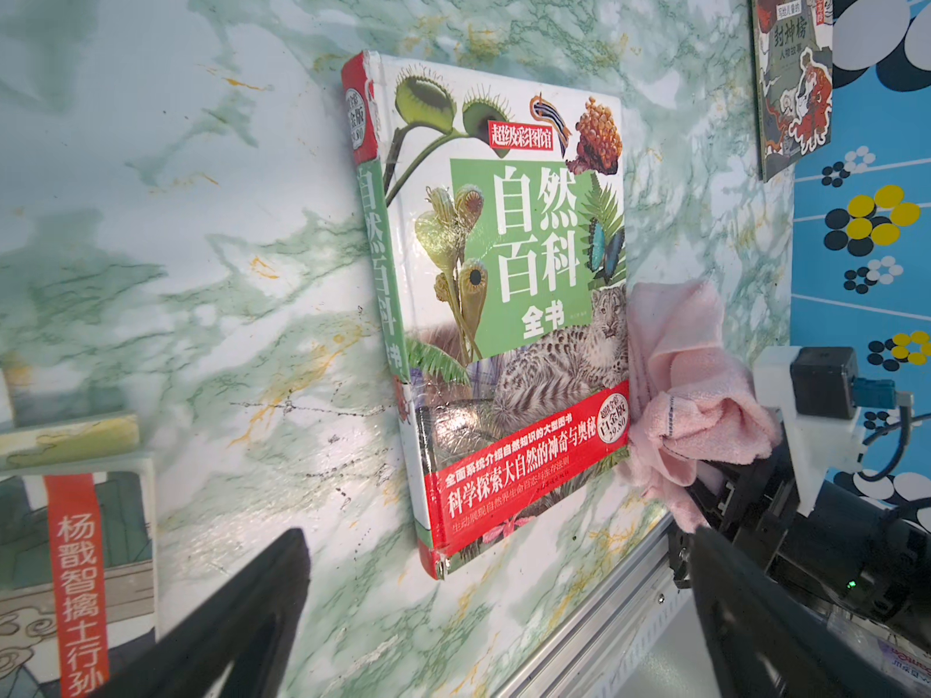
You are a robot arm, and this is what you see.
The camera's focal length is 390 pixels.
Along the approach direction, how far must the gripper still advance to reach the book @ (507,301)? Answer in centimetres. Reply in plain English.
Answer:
In the gripper's forward direction, the gap from the tips to the book @ (507,301) measures 15.0 centimetres.
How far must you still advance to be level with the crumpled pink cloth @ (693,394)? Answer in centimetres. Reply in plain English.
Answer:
The gripper's remaining advance to be level with the crumpled pink cloth @ (693,394) is 15.5 centimetres.
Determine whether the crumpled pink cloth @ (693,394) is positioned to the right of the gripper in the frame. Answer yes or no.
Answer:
Yes.
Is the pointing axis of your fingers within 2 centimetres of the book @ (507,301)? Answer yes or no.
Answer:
Yes.
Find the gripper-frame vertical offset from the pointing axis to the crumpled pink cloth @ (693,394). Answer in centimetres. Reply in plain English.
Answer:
The up/down move of the end effector in its own frame that lines it up with the crumpled pink cloth @ (693,394) is 6.8 centimetres down.
